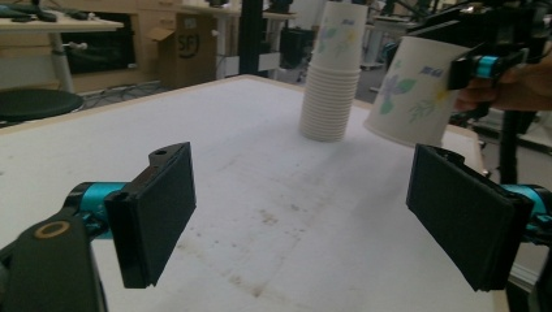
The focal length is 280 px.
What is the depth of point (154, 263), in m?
0.073
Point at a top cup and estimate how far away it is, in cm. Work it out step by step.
Location: (337, 47)
Opposite edges: (318, 33), (360, 39)
Apparent size = sqrt((360 - 318)^2 + (39 - 33)^2) = 42 px
True size ≈ 5.5 cm
Distance = focal length * true size / apparent size = 280 * 5.5 / 42 = 36.7 cm
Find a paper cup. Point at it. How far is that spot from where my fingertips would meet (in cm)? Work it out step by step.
Where the fingertips would meet: pixel (300, 174), depth ≈ 11.4 cm
Paper cup: pixel (409, 116), depth ≈ 22.6 cm
Ahead = object depth - fingertip depth = 22.6 - 11.4 = 11.2 cm
Right of the fingertips ≈ 9.7 cm
Down from the fingertips ≈ -3.9 cm
Straight-line distance = sqrt(ahead^2 + right^2 + down^2) = sqrt(11.2^2 + 9.7^2 + (-3.9)^2) = 15.3 cm
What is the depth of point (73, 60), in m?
2.173
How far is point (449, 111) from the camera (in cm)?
22.5
